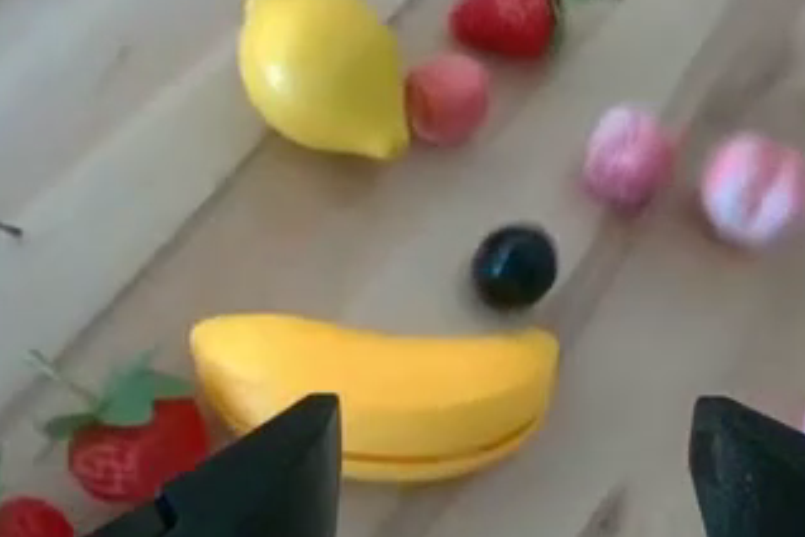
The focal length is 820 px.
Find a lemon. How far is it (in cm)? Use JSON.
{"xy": [322, 67], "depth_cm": 22.0}
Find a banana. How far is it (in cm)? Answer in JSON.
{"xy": [446, 396], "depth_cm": 19.6}
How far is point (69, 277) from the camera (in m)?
0.22
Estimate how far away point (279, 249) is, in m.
0.24
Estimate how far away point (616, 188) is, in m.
0.25
